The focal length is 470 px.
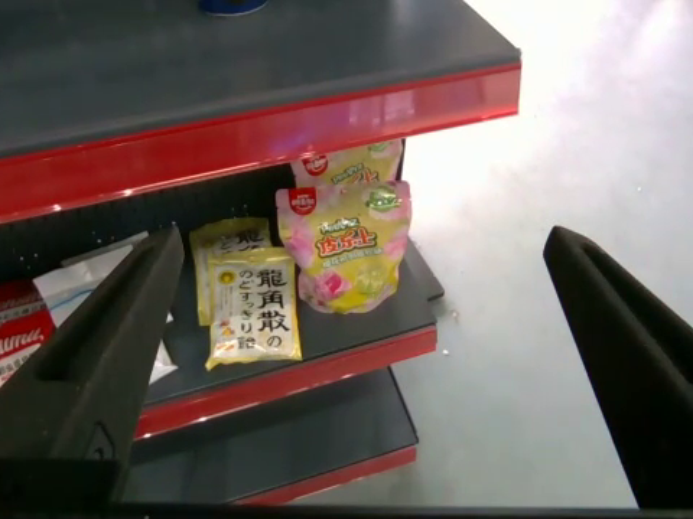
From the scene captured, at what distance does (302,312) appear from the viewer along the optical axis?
2.359 ft

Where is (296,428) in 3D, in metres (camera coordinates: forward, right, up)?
(1.012, -0.106, -0.364)

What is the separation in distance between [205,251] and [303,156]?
0.450 m

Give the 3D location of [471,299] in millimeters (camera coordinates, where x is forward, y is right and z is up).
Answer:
(1395, 361, -117)

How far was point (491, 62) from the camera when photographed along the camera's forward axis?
370 mm

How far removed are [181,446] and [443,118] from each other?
0.894 meters

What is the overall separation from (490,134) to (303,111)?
1.616m

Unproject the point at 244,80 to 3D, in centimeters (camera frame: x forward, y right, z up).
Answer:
(34.9, -7.5, 13.2)

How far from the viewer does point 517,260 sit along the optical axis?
4.867 feet

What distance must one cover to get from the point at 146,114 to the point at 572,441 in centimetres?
121.3

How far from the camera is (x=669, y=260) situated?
1500 millimetres

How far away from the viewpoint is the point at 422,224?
1551 mm

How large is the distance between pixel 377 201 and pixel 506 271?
96.1 cm

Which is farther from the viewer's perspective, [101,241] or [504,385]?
[504,385]

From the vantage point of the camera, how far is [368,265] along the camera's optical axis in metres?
0.668

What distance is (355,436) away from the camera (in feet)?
3.320

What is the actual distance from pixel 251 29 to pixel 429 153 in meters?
1.410

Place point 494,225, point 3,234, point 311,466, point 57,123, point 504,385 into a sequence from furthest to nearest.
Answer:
1. point 494,225
2. point 504,385
3. point 311,466
4. point 3,234
5. point 57,123

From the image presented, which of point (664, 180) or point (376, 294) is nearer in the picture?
point (376, 294)

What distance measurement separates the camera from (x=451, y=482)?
1.092 metres

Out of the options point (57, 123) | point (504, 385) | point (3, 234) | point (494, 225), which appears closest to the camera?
point (57, 123)

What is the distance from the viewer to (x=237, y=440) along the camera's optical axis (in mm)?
993

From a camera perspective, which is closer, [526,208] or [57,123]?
[57,123]
